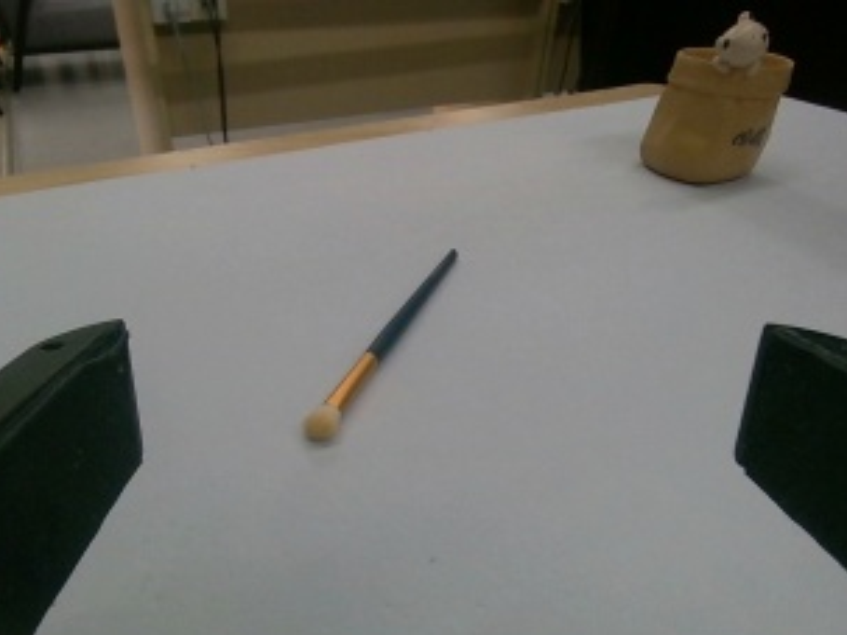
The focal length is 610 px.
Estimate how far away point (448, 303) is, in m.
0.295
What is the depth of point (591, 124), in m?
0.535
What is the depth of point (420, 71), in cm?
178.0
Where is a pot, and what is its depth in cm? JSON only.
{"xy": [714, 118], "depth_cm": 40.0}
